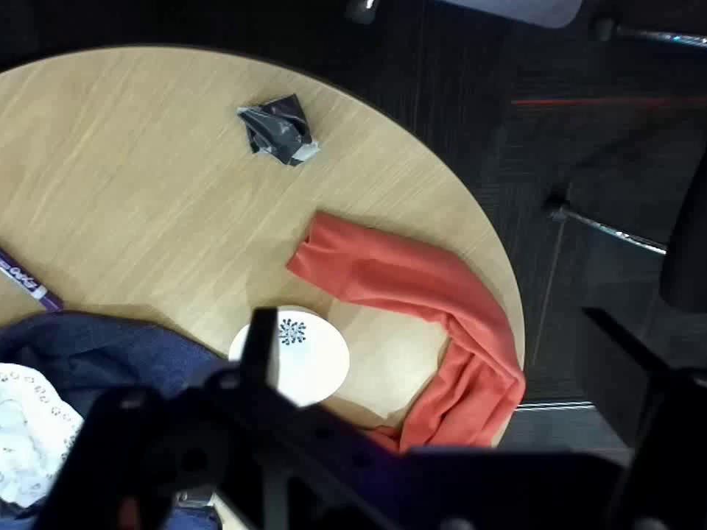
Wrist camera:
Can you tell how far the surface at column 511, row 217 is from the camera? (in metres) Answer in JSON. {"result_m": 1.600}
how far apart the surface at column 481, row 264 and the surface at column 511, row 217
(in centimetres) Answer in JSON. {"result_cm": 96.4}
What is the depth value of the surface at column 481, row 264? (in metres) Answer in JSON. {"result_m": 0.694}
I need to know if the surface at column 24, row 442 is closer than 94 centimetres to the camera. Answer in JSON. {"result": true}
